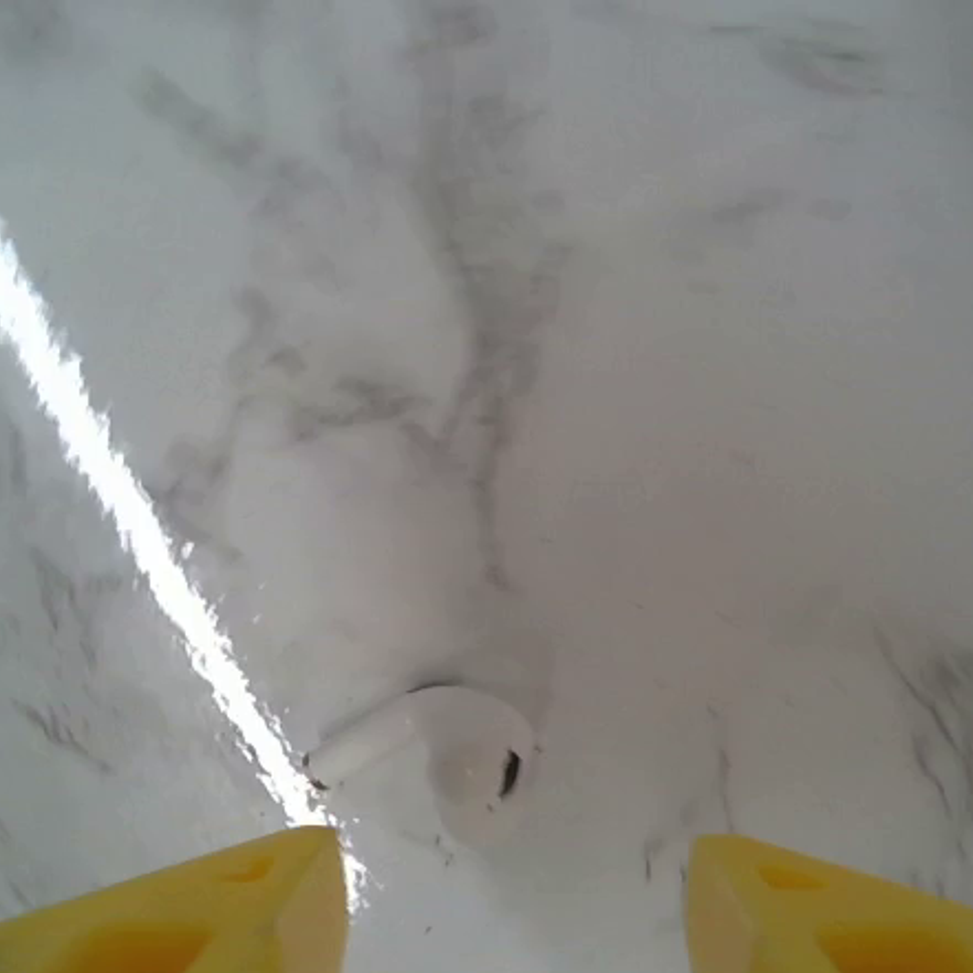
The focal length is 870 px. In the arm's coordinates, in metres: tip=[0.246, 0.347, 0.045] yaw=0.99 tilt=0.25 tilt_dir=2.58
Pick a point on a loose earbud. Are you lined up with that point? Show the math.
Loose earbud: pixel (446, 757)
Where the gripper would land: (518, 729)
Offset right in the image ≈ -0.011 m
Offset up in the image ≈ -0.005 m
Image right, in the arm's axes = (cos(yaw), sin(yaw)) = (cos(0.99), sin(0.99)) = (0.549, 0.836)
Image up, in the arm's axes = (-sin(yaw), cos(yaw)) = (-0.836, 0.549)
Move = offset right · image right + offset up · image up = -0.011 · (0.549, 0.836) + (-0.005) · (-0.836, 0.549) = (-0.002, -0.012) m
Goal = tip + move = (0.246, 0.347) + (-0.002, -0.012) = (0.244, 0.335) m
Length of the move = √((-0.002)² + (-0.012)²) = 0.012 m
Lined up (within 0.02 m)? 0.012 < 0.02, so yes
